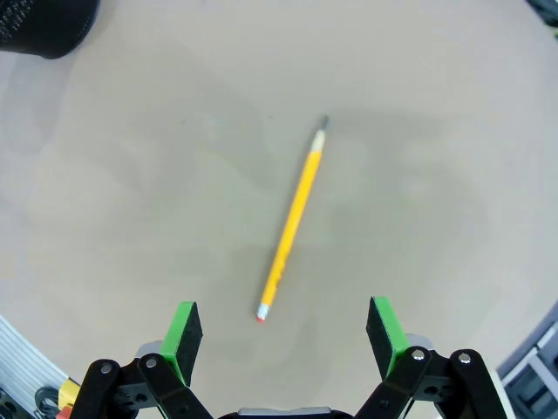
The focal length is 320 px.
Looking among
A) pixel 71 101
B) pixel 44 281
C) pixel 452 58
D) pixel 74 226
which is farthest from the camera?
pixel 44 281

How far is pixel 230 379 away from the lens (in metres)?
0.271

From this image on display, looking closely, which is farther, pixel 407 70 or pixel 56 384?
pixel 56 384

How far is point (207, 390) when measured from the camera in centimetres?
27.9

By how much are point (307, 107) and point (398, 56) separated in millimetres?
74

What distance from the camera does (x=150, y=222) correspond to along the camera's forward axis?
0.749 feet

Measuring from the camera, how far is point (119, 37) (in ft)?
0.617

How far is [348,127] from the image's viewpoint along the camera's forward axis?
20.1 centimetres

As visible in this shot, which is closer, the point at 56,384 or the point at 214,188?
the point at 214,188

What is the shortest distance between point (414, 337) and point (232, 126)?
0.547ft

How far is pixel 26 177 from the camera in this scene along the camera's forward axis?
22.3cm

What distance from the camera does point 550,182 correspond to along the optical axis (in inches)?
7.86

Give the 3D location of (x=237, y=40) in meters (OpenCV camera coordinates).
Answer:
(-0.028, -0.119, 0.188)

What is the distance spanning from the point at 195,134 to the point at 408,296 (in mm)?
203

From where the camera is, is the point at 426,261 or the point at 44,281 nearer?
the point at 426,261

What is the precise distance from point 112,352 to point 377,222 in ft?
0.920

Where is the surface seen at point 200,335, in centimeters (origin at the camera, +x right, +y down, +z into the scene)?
(-4.0, 5.8, 14.9)

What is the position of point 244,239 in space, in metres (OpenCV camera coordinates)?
(-0.025, 0.015, 0.228)

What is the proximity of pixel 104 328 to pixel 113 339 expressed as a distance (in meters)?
0.014

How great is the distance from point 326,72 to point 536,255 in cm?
24.3

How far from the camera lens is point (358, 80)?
0.192 meters

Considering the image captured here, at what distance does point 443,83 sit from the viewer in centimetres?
18.7

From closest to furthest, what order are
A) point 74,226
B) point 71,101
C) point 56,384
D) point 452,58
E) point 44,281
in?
point 452,58, point 71,101, point 74,226, point 44,281, point 56,384
